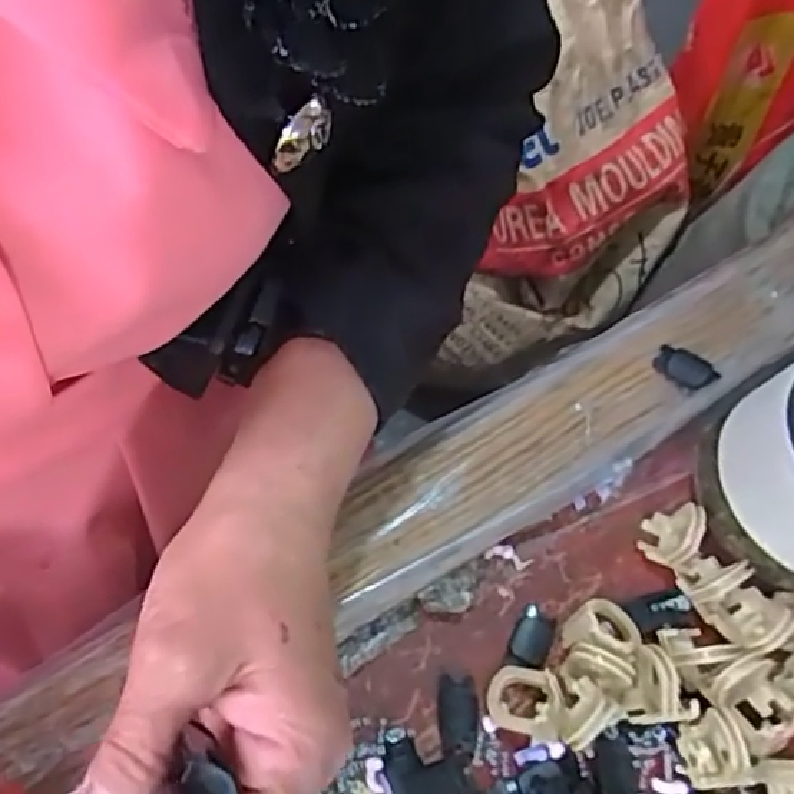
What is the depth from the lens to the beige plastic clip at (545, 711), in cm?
28.3
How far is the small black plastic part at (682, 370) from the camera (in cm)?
32.7
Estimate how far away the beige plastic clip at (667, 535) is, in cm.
30.8
